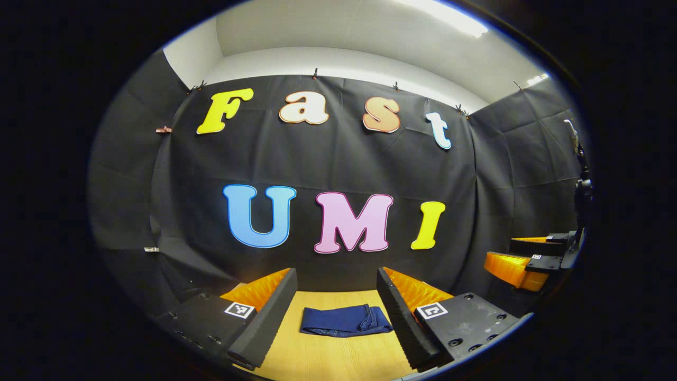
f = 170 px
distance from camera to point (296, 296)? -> 29 in
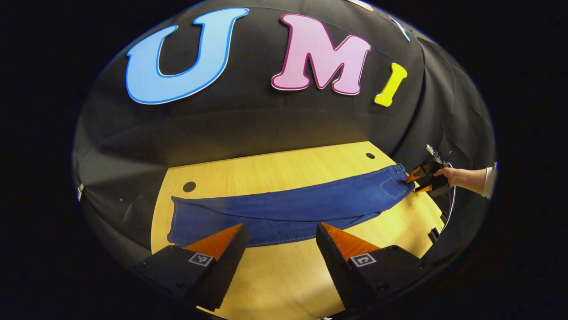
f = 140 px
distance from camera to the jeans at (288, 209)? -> 16 in
